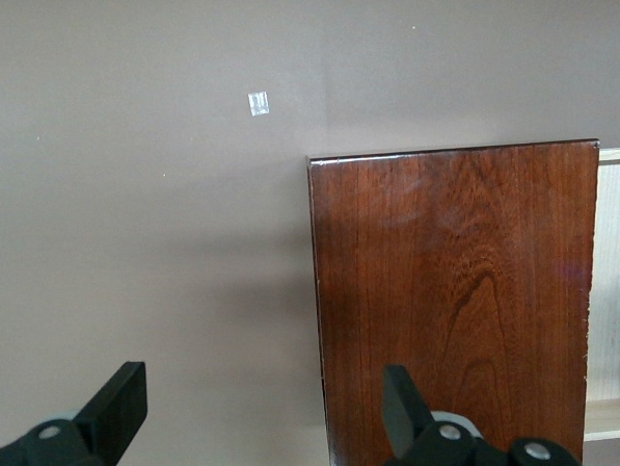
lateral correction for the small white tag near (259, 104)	Left.
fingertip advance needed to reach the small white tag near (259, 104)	40.2 centimeters.
